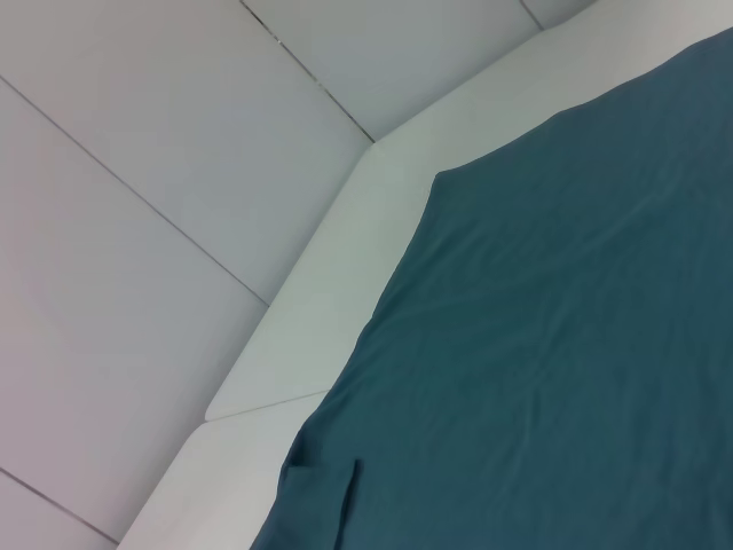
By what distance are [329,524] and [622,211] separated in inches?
12.71

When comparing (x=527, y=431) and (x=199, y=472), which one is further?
(x=199, y=472)

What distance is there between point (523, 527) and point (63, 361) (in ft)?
2.271

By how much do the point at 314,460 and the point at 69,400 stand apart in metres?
0.431

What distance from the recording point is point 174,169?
102.6cm

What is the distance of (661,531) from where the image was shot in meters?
0.326

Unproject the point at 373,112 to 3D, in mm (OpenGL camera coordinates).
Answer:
(1, 287, -1208)

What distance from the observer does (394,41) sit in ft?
3.536

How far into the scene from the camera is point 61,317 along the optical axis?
897mm

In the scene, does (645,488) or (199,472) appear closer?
(645,488)

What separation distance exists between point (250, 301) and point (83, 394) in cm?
27.3

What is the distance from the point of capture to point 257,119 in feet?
3.689

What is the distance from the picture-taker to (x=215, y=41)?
110.1cm

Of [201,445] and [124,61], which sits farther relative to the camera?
[124,61]

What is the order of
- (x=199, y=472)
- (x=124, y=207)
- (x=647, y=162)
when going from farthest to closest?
1. (x=124, y=207)
2. (x=199, y=472)
3. (x=647, y=162)

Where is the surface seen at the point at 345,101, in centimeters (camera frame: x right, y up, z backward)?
(-4.8, 30.8, -121.3)

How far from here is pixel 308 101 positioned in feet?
3.909

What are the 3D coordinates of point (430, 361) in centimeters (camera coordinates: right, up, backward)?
(4.8, -7.0, -58.3)

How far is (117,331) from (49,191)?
20.2 centimetres

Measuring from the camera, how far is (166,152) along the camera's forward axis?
3.355ft

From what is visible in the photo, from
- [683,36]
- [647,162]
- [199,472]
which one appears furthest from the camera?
[199,472]

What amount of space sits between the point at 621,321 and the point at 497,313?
127 millimetres

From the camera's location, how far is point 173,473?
867 mm
